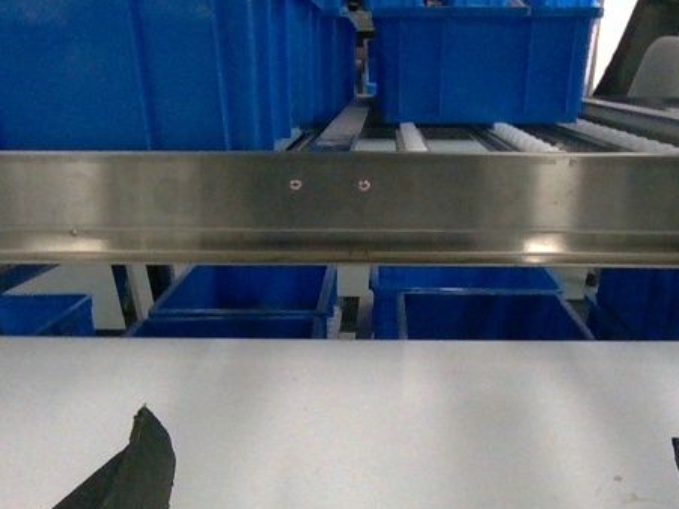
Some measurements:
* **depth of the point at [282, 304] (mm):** 1645
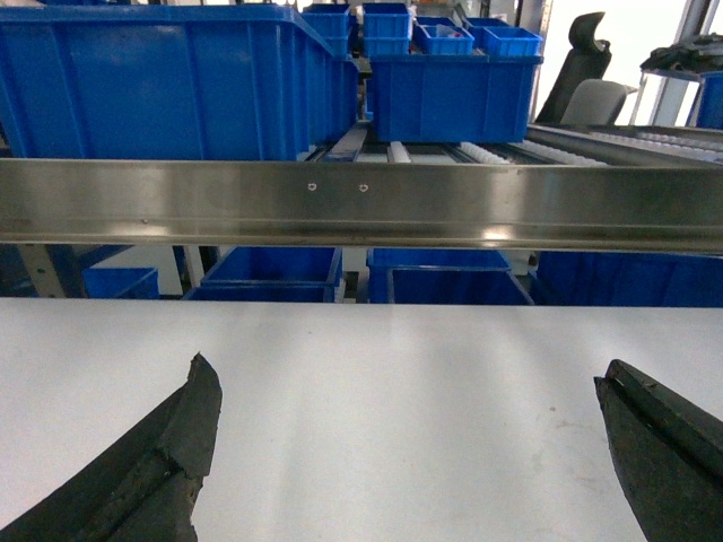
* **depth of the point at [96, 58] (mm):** 480
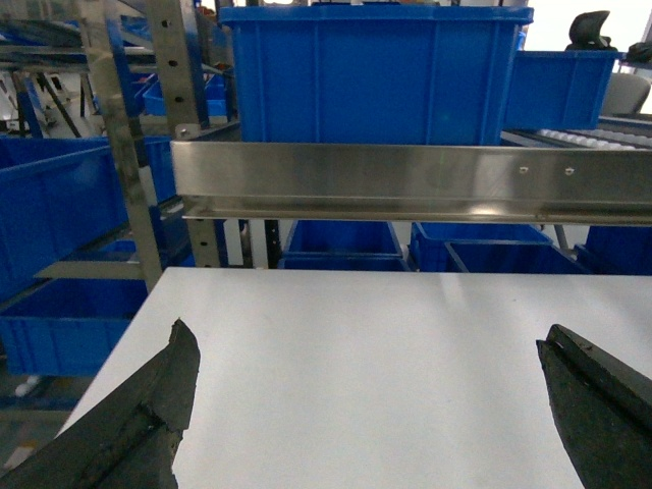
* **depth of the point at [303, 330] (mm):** 494
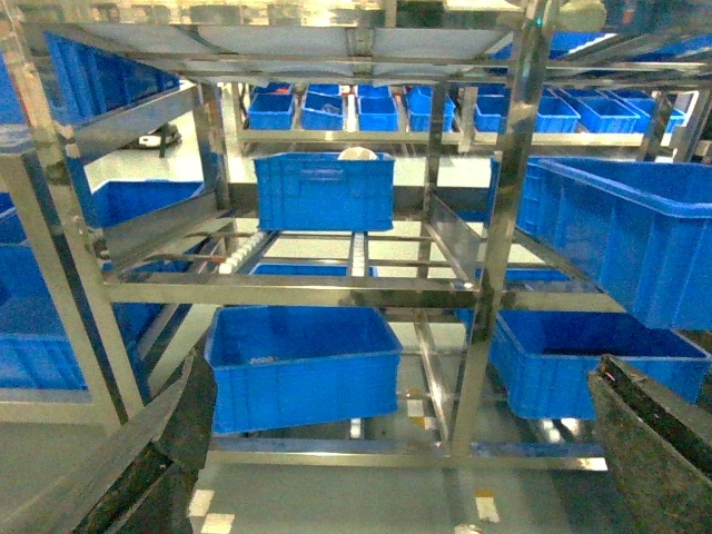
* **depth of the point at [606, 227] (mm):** 700
